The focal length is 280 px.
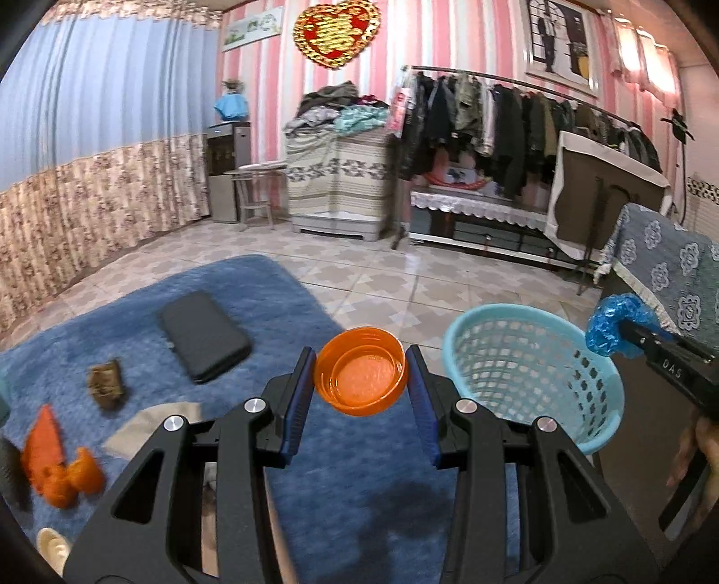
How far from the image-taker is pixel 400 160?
1678 millimetres

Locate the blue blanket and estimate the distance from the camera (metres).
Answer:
(135,324), 0.288 metres

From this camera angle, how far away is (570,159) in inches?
46.80

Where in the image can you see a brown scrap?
(106,382)

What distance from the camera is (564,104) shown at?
122.1 centimetres

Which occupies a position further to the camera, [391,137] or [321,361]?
[391,137]

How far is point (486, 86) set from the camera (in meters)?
1.381

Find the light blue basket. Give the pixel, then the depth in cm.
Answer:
(530,373), 37.8 cm

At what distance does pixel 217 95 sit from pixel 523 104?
293.8cm

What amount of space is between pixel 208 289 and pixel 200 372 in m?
0.168

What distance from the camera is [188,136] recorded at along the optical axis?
210.3cm

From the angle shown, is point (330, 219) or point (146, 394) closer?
point (146, 394)

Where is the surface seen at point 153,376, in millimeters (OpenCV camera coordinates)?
(-221, 98, 227)

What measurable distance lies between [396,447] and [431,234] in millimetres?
1954

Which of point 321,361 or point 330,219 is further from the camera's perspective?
point 330,219

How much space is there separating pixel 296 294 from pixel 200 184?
2.824 meters

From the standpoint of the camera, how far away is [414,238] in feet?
6.680

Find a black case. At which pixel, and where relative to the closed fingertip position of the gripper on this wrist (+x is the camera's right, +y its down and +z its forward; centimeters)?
[205, 335], offset (-17.3, 2.1, 14.4)

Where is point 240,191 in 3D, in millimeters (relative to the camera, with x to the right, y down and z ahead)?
(-1149, -911, 2402)

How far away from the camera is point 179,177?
219.3 centimetres

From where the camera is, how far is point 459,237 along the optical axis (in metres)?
1.934

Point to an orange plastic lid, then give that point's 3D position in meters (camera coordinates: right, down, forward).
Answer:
(360, 371), at (0.000, 0.036, 0.113)
